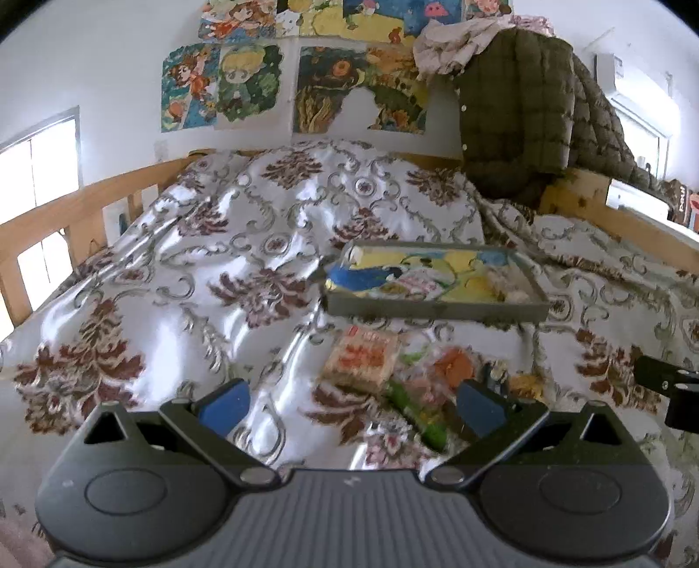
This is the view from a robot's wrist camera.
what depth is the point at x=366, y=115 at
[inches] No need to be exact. Depth: 44 inches.
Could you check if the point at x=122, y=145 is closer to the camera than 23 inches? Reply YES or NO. NO
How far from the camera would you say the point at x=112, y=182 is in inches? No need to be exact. Approximately 20 inches.
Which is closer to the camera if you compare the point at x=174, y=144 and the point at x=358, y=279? That would be the point at x=358, y=279.
